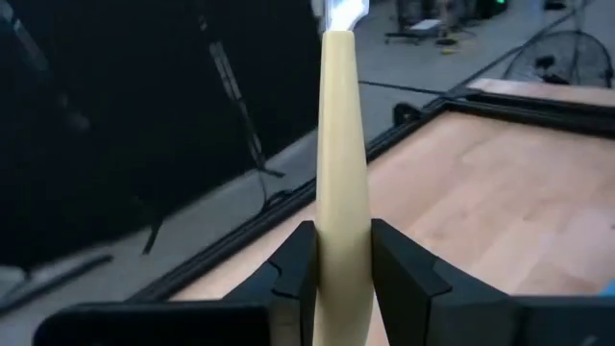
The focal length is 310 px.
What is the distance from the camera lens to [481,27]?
13.231 ft

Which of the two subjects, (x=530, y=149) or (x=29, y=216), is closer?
(x=530, y=149)

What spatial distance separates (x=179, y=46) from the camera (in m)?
1.848

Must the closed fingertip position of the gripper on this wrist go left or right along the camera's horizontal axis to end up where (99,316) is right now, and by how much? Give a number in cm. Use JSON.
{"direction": "left", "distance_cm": 3.5}

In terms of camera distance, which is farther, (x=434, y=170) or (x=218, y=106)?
(x=218, y=106)

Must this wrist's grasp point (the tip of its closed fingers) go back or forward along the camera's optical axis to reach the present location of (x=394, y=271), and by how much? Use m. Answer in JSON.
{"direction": "back", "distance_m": 0.031}

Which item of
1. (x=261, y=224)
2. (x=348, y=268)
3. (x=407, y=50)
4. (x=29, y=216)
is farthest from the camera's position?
(x=407, y=50)

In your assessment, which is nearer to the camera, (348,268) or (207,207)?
(348,268)

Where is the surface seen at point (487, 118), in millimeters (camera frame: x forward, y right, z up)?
(611, 352, 115)

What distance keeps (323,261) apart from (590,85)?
2115 mm

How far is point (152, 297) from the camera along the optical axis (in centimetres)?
42.0

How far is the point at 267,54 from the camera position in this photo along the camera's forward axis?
7.187ft

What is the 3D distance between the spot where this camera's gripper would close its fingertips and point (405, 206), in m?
0.384

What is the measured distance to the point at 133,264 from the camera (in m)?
1.756

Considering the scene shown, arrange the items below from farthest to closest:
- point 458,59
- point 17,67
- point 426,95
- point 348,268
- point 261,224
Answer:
point 458,59
point 426,95
point 17,67
point 261,224
point 348,268

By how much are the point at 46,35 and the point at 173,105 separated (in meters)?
0.660

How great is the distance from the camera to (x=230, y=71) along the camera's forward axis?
2074 millimetres

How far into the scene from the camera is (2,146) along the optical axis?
154.9 cm

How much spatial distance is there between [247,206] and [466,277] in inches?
77.08

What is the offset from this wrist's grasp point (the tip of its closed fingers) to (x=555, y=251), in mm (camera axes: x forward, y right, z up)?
(240, 270, -66)

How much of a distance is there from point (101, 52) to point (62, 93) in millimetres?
293

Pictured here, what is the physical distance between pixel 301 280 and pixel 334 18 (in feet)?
0.418

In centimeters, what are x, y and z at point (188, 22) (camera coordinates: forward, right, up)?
(183.4, -72.0, 91.5)

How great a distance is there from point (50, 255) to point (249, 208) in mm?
1206

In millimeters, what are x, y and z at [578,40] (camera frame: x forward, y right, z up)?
(1563, 1366, 689)

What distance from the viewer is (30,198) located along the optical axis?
5.545ft

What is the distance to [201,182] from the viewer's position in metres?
2.212
